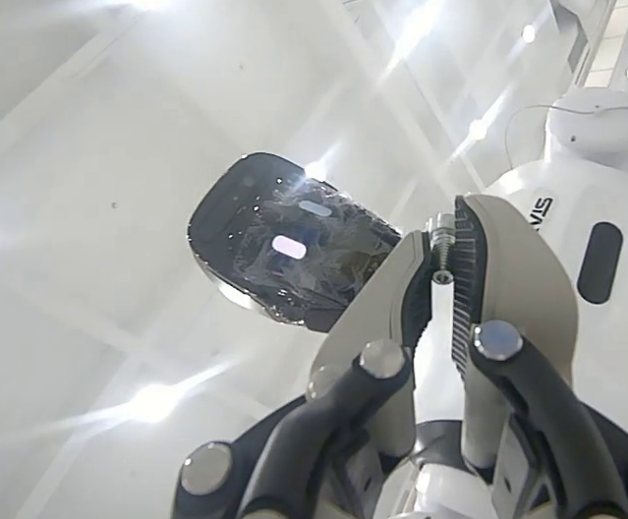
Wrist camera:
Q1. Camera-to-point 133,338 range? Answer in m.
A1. 3.27

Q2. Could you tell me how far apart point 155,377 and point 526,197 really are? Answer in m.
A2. 3.36

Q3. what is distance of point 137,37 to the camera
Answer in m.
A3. 2.90

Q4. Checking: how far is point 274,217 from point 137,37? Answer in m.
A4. 2.87

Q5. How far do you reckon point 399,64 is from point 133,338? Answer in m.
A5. 3.06

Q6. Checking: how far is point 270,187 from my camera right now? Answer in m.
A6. 0.53

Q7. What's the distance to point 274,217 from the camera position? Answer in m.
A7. 0.51

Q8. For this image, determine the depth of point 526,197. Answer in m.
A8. 0.35

